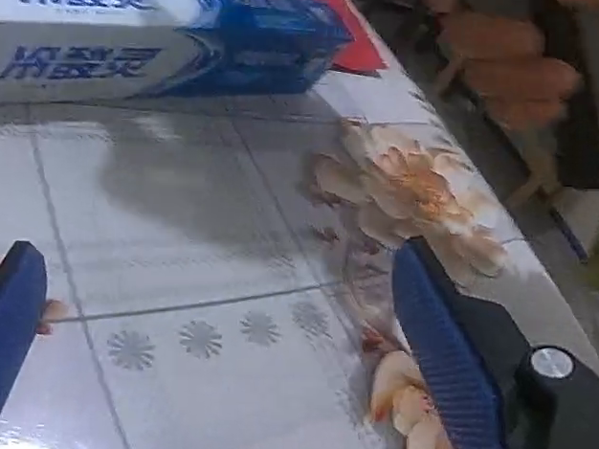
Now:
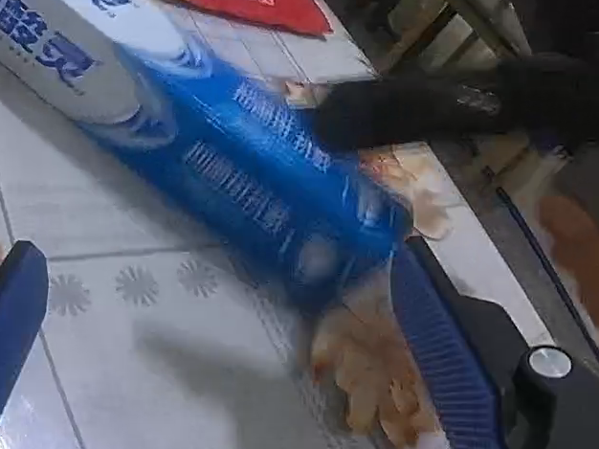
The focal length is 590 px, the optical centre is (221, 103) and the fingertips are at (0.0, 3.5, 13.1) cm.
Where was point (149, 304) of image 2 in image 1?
[213, 357]
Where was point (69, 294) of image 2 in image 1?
[134, 349]
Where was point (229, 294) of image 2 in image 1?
[291, 342]
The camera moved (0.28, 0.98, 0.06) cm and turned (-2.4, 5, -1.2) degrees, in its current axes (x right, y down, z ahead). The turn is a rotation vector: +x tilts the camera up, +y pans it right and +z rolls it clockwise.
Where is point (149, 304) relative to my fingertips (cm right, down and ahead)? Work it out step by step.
In image 1: (213, 357)
Lens distortion: too large to triangulate
Estimated depth ≈ 17.9 cm
Right of the camera ≈ -2.3 cm
Down from the camera ≈ 6.4 cm
From the fingertips = (right, down, depth) - fingertips = (-2.3, 6.4, 17.9) - (0.0, 3.5, 13.1) = (-2.3, 2.9, 4.8) cm
Between the fingers? no
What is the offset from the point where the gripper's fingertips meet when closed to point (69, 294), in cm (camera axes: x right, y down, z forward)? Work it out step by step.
In image 1: (134, 349)
Lens distortion: too large to triangulate
Estimated depth ≈ 16.6 cm
Right of the camera ≈ -4.6 cm
Down from the camera ≈ 5.7 cm
From the fingertips = (right, down, depth) - fingertips = (-4.6, 5.7, 16.6) - (0.0, 3.5, 13.1) = (-4.6, 2.2, 3.5) cm
Between the fingers? no
